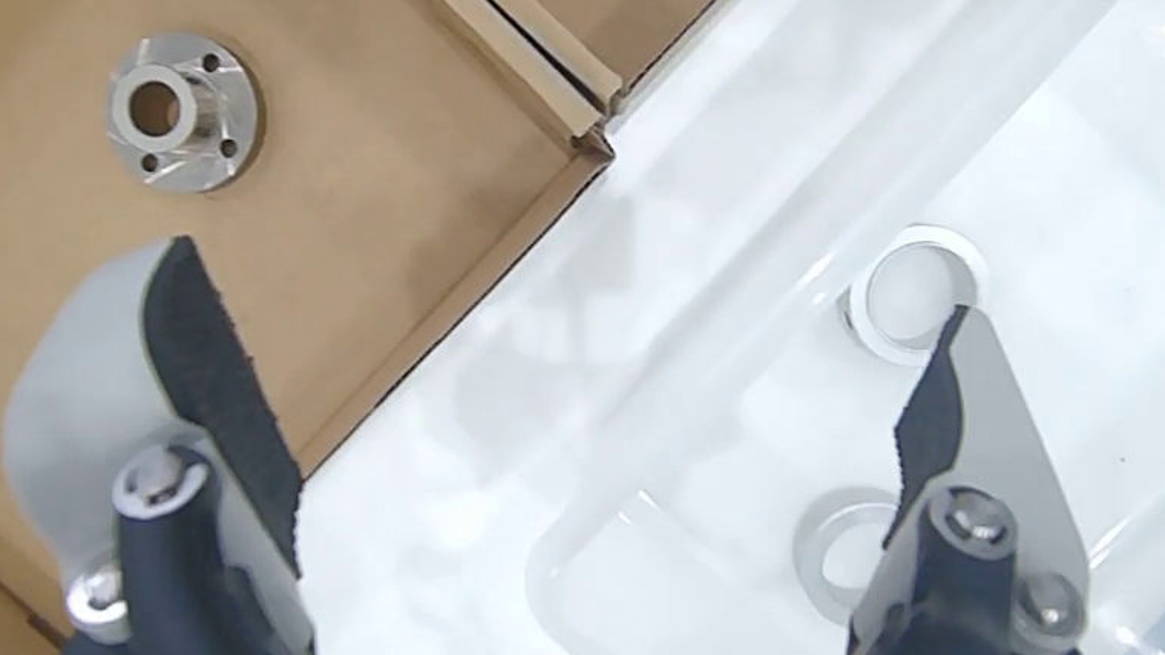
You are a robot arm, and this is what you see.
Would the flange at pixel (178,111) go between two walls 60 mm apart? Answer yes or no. Yes
